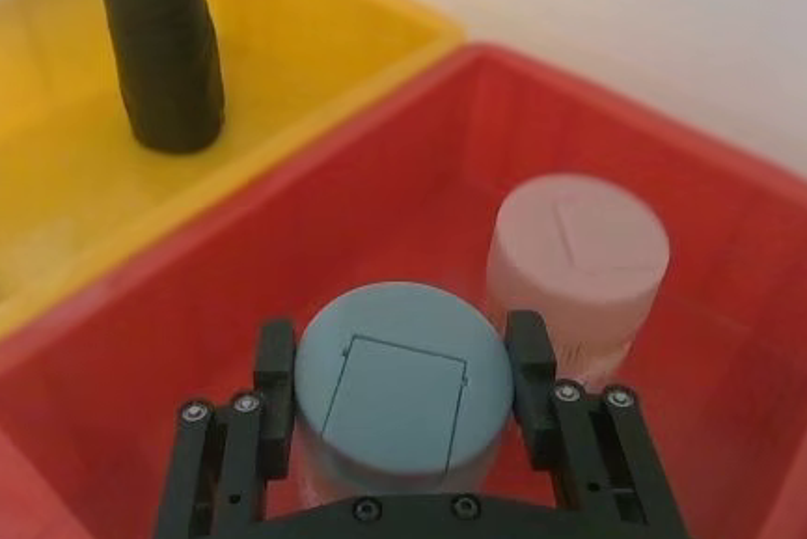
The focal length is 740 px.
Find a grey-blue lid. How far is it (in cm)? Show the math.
Position in the image: (401, 383)
Endpoints: (297, 380), (511, 380)
Size in the image = 511 - 297 = 214 px
Real size ~ 4.3 cm
Distance from the camera = focal length * real size / size in the image = 740 * 4.3 / 214 = 14.9 cm
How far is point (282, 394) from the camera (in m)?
0.147
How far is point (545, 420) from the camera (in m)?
0.142
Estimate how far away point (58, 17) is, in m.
0.337
